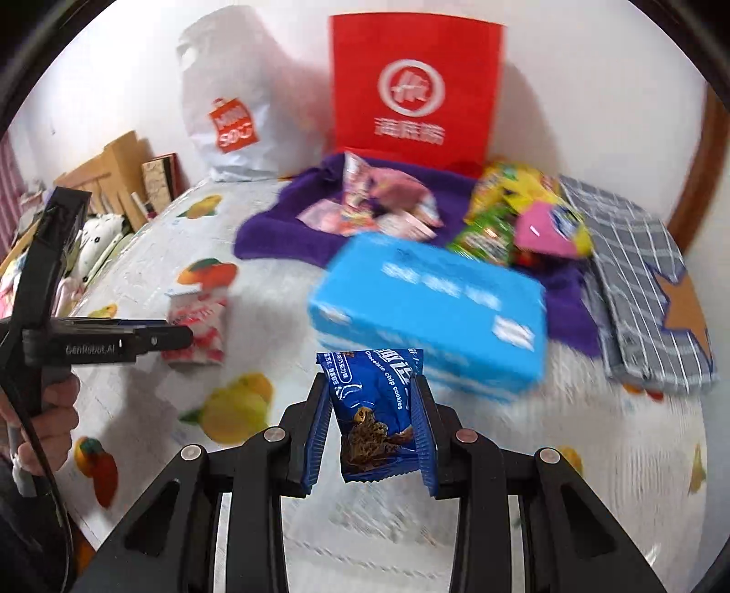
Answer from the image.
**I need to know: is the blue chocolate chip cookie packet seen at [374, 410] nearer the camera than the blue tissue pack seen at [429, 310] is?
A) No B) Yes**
B)

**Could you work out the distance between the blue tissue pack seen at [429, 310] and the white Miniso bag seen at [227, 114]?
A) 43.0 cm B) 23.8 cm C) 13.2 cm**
A)

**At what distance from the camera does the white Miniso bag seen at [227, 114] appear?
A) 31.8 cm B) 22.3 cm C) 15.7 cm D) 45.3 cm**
A)

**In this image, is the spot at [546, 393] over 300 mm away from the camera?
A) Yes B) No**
B)

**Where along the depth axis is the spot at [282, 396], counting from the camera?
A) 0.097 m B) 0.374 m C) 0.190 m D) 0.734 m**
C)

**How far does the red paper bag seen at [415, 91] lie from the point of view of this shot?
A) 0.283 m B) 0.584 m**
A)

